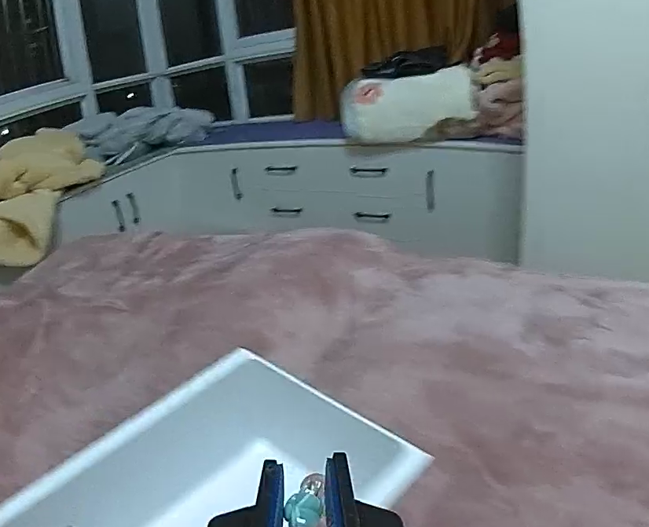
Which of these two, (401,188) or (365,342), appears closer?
(365,342)

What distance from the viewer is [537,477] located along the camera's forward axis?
37.1cm

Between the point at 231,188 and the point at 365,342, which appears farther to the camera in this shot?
the point at 231,188

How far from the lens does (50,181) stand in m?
1.473

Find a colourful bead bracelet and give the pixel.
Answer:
(303, 510)

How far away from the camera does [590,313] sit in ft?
1.935

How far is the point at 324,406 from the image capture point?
0.347 metres

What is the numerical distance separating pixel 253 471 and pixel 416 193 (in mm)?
1354

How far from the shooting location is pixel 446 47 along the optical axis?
1.761m

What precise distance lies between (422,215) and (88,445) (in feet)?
4.636

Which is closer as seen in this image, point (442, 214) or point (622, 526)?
point (622, 526)

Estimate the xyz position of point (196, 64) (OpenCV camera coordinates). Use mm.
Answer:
(-698, -1147, 2498)

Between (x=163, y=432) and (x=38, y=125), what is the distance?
2238mm

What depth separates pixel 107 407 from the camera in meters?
0.455

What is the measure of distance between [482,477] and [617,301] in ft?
1.281

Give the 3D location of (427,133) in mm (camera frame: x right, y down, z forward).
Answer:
(331, -430, 1518)

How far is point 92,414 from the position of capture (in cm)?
45.0

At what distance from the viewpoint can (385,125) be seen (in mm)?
1534
